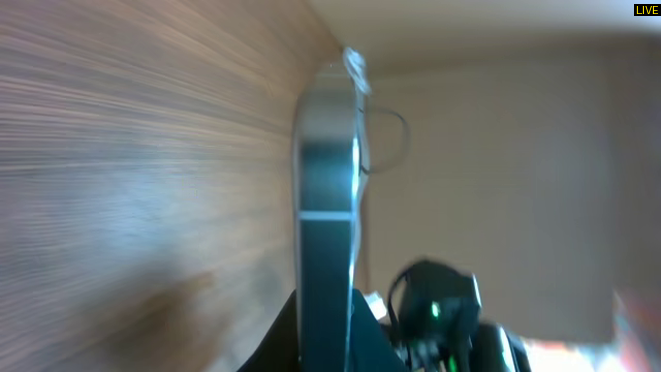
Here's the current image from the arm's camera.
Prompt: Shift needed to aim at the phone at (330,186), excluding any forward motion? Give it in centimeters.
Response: 0.1 cm right; 4.9 cm up

